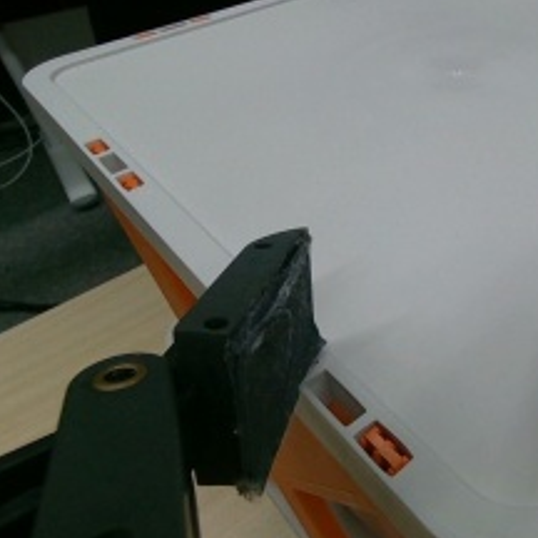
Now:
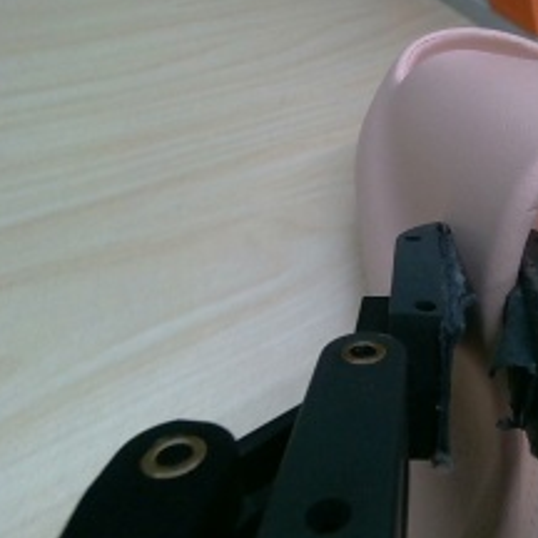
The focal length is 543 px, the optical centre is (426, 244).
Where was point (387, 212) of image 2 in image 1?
out of view
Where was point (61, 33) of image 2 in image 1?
out of view
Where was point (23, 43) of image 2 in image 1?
out of view
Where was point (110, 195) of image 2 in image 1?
out of view
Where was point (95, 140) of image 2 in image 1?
out of view
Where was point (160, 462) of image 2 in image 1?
on the gripper
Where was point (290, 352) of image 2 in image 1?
out of view
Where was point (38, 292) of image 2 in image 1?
out of view
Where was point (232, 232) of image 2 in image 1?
out of view
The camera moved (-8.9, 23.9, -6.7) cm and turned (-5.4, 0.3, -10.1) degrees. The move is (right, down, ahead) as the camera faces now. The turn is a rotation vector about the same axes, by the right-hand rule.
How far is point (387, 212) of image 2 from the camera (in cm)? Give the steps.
In image 1: out of view, so can't triangulate
Depth by eye ~ 16.1 cm
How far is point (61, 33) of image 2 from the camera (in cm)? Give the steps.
In image 1: out of view, so can't triangulate
Depth by eye ~ 25.7 cm
